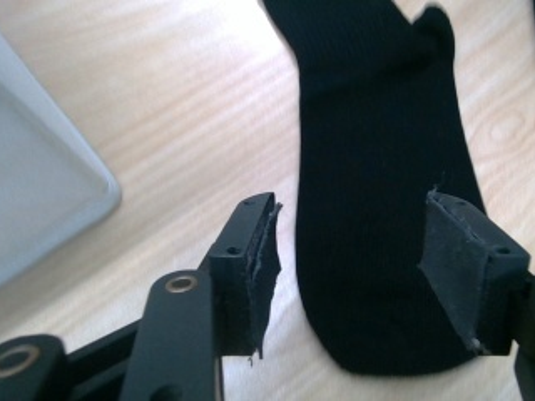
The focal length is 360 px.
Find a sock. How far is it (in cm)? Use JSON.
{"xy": [382, 137], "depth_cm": 18.1}
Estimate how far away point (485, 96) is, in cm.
19.5
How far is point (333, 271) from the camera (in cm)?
15.1
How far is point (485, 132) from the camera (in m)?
0.183
